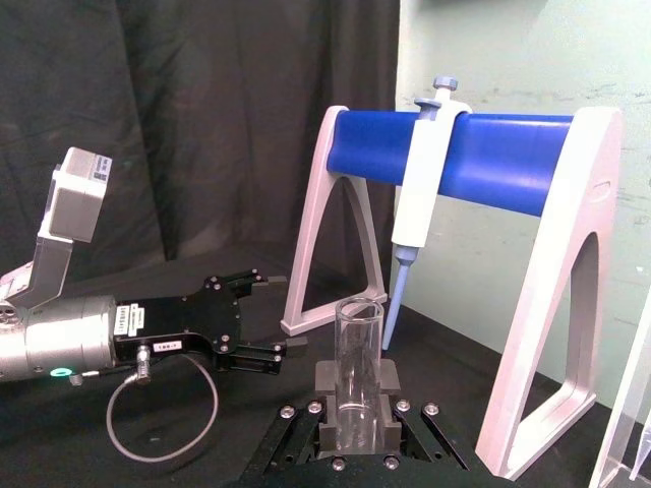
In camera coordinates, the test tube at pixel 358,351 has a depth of 13.7 cm.
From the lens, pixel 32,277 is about 24.9 cm away.
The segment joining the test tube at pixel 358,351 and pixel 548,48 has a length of 68.0 cm.
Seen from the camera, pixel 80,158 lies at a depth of 23.0 cm.
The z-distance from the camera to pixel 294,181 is 83.1 cm.
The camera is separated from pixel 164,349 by 31.5 cm.
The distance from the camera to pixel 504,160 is 29.5 cm.
